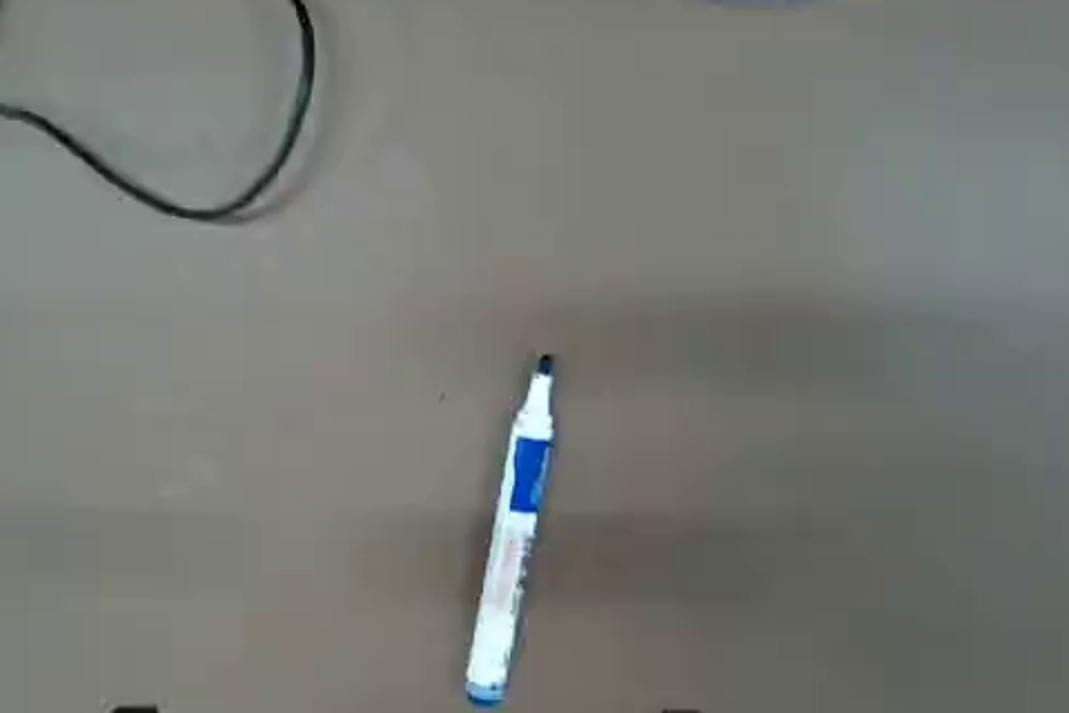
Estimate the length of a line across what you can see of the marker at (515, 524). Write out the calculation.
True span ~ 13.7 cm
Opposite edges: (482, 705), (547, 355)
Apparent span = sqrt((547 - 482)**2 + (705 - 355)**2) = 356 px
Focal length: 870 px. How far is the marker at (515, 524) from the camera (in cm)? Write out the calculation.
Depth = focal length * true span / apparent span = 870 * 13.7 / 356 = 33.5 cm
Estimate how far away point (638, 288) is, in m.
0.312
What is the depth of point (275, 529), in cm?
33.2
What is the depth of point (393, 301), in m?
0.315
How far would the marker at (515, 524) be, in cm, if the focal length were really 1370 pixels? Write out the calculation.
Depth = focal length * true span / apparent span = 1370 * 13.7 / 356 = 52.7 cm
